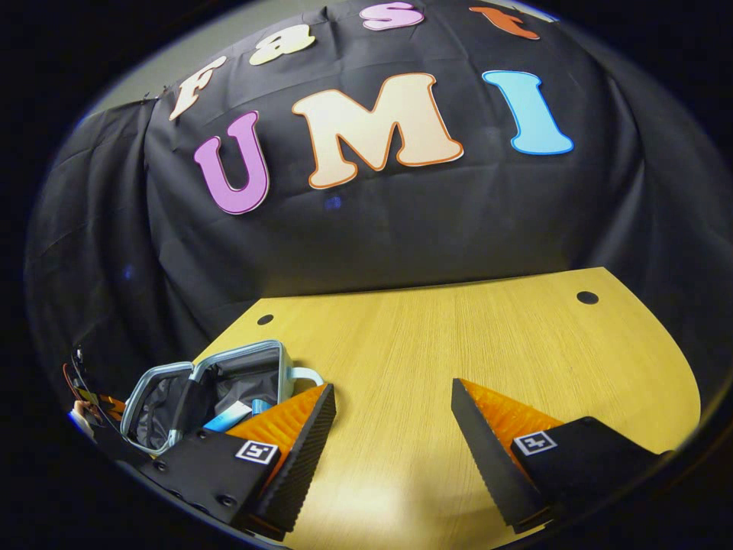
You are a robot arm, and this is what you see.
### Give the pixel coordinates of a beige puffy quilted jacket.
Can't see any beige puffy quilted jacket.

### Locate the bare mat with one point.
Can't see any bare mat.

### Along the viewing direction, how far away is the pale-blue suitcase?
0.427 m.

